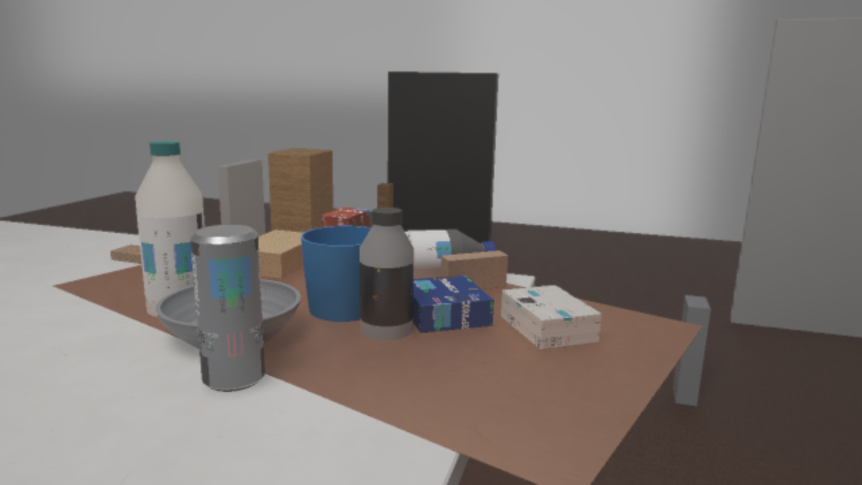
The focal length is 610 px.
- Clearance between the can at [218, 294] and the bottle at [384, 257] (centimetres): 11.8
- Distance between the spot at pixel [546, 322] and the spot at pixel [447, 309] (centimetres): 10.5
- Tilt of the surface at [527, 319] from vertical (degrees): 1
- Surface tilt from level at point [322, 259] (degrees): 87
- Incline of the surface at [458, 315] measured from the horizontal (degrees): 90
